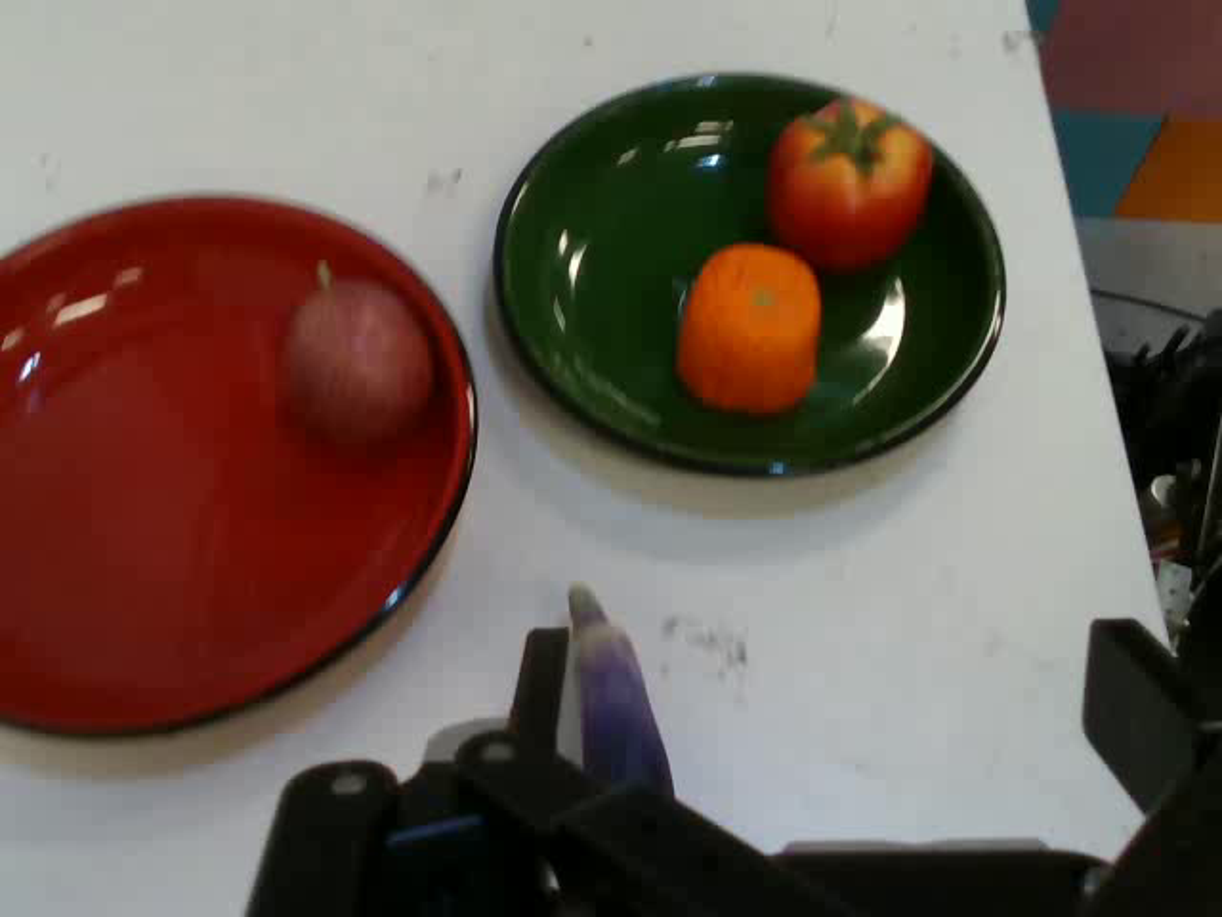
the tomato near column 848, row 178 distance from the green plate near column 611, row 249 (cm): 11.6
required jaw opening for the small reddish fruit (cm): 6.0
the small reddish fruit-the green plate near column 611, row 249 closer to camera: small reddish fruit
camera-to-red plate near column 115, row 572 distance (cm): 46.1
